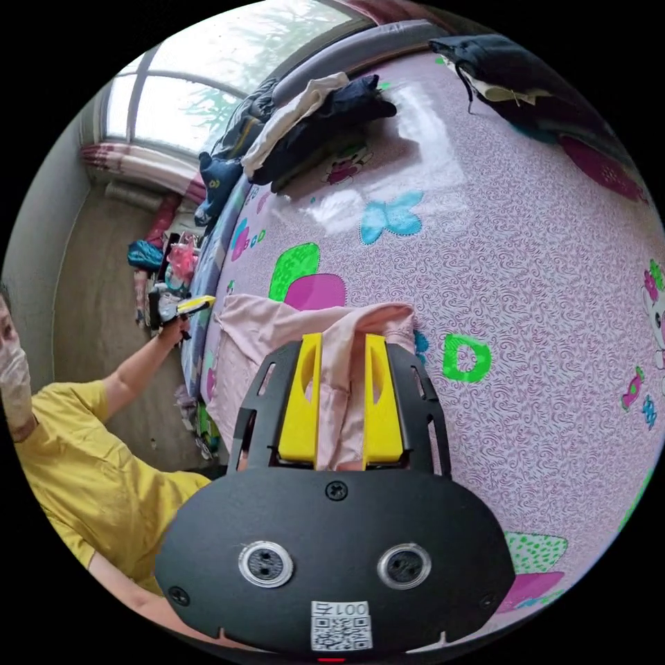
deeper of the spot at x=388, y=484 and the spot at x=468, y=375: the spot at x=468, y=375
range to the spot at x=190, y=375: 75.2 centimeters
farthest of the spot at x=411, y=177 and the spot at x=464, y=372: the spot at x=411, y=177
